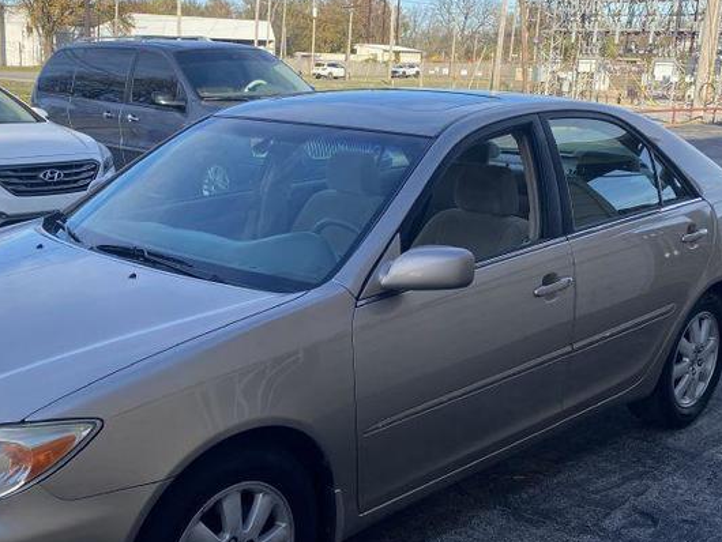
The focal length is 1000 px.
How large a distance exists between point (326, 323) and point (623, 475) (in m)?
2.12

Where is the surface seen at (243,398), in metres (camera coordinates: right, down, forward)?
(-0.33, 0.36, 2.76)

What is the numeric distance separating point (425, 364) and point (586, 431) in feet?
6.67

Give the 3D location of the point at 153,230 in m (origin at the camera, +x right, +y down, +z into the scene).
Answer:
(-0.78, -0.15, 3.72)

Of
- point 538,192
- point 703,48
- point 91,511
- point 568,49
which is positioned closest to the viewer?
point 91,511

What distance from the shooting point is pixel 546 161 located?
410cm

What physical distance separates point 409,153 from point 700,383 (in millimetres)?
2353

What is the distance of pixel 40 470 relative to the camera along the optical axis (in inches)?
94.1

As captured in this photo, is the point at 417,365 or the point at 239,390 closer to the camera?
the point at 239,390

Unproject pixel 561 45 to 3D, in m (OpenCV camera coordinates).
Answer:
(9.65, -10.87, 50.22)

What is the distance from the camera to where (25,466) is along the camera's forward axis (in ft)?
7.82

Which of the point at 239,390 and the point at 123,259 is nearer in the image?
the point at 239,390

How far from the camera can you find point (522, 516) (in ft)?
13.4

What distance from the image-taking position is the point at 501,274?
12.2 feet

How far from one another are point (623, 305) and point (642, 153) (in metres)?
0.84

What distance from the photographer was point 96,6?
7004cm

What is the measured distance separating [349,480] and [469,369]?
656 millimetres

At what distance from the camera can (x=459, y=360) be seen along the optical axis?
138 inches

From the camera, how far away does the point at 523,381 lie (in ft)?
12.6

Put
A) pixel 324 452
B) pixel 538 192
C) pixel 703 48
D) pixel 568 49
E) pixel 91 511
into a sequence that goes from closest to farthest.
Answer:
pixel 91 511
pixel 324 452
pixel 538 192
pixel 703 48
pixel 568 49

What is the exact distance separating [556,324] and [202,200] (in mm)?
1458

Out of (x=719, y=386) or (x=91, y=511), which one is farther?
(x=719, y=386)

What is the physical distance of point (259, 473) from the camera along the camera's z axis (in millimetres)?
2840
